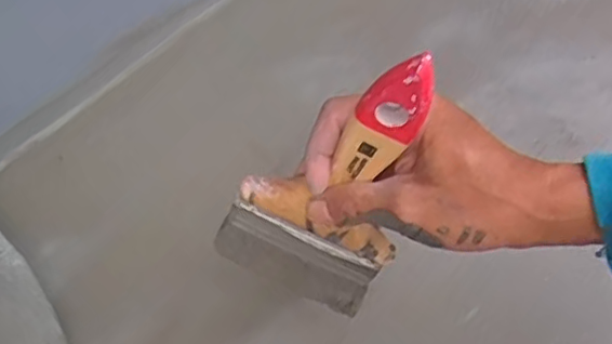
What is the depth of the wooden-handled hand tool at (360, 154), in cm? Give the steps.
Opposite edges: (427, 51), (303, 296)
Physical span parallel to the image plane ~ 15.4 cm
Span in pixels = sqrt((427 - 303)**2 + (296 - 51)**2) = 275 px
Focal length ~ 650 px
Depth = focal length * physical span / span in pixels = 650 * 15.4 / 275 = 36.4 cm
